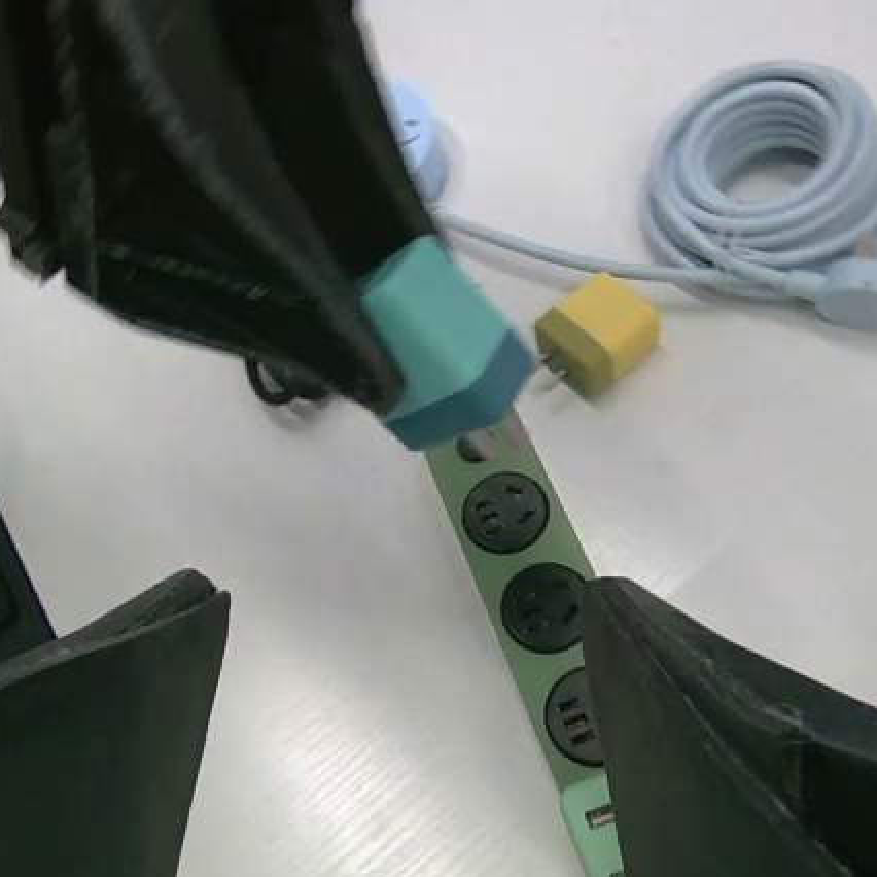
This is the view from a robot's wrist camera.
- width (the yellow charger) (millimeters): 51
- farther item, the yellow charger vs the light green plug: yellow charger
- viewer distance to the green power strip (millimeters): 333
